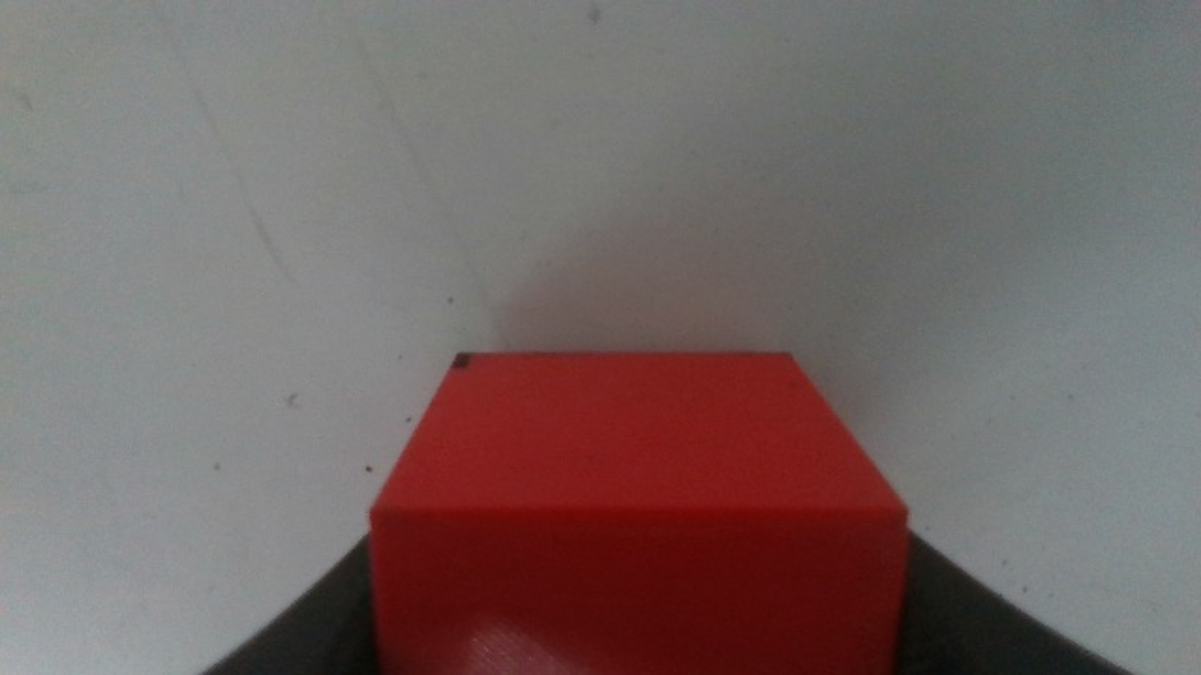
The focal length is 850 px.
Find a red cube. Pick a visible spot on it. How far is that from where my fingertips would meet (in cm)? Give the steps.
Where the fingertips would meet: at (628, 559), depth ≈ 11.9 cm
Red cube: at (640, 509), depth ≈ 8.9 cm
Forward = object depth - fingertip depth = 8.9 - 11.9 = -3.0 cm
Right of the fingertips ≈ 0.0 cm
Down from the fingertips ≈ -1.3 cm
Total distance = √(forward² + right² + down²) = √((-3.0)² + 0.0² + (-1.3)²) = 3.3 cm
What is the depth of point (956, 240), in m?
0.13
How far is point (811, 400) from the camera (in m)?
0.12
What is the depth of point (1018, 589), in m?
0.15
